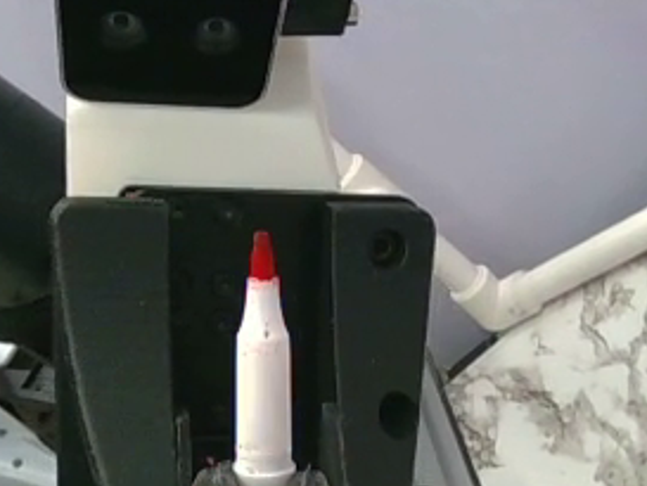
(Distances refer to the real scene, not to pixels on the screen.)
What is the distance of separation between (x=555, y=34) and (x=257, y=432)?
577 mm

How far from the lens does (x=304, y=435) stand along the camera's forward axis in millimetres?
189

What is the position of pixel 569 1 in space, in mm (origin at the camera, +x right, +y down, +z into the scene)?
(166, -161, 653)

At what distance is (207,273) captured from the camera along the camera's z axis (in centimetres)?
18.8

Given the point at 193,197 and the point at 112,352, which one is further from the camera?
the point at 193,197

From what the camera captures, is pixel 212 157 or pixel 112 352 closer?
pixel 112 352

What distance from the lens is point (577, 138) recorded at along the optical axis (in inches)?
27.32

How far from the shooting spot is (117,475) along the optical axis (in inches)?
6.20

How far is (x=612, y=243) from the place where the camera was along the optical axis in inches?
24.81

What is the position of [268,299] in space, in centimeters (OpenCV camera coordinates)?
(-0.8, 0.9, 14.2)

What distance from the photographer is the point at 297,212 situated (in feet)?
0.628

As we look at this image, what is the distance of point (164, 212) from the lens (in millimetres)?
176

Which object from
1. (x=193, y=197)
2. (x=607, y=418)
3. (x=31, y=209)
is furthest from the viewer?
(x=607, y=418)

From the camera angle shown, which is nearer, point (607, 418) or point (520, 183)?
point (607, 418)

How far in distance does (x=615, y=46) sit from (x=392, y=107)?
0.159 meters

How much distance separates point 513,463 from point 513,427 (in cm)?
3.0

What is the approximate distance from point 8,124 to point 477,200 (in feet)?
1.627

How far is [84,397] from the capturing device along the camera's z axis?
16.2 centimetres

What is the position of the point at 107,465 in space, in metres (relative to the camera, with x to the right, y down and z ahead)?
(-0.038, 0.039, 0.158)

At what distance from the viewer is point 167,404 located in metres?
0.165

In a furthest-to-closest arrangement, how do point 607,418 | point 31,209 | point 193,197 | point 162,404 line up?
1. point 607,418
2. point 31,209
3. point 193,197
4. point 162,404

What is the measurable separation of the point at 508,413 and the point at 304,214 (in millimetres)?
472
